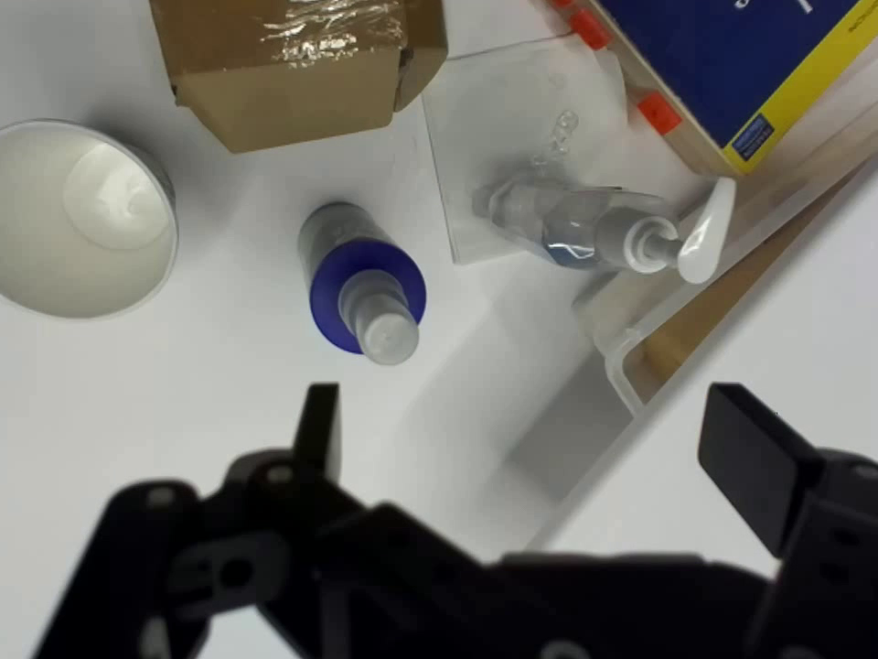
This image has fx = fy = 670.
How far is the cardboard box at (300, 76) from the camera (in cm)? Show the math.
Real span ≈ 13.9 cm
Edge pixels: (168, 76), (433, 76)
Apparent span = 433 - 168 = 265 px
Distance = focal length * real span / apparent span = 670 * 13.9 / 265 = 35.1 cm
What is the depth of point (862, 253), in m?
0.34
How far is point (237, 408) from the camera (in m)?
0.45
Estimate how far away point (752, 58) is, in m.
0.38
